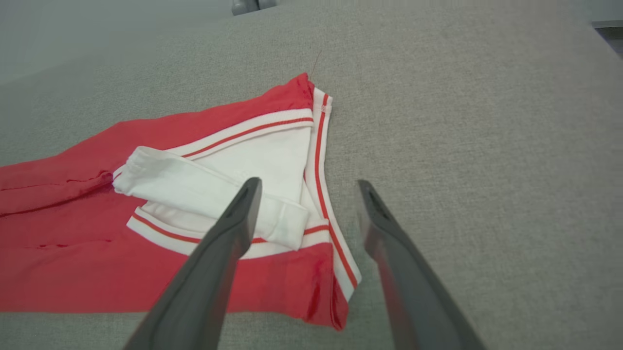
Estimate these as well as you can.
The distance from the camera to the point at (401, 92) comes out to 20.3 centimeters.
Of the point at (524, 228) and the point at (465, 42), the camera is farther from the point at (465, 42).
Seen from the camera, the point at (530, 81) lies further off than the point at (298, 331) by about 4.0 centimeters.
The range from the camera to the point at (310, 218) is 16.4 centimeters.
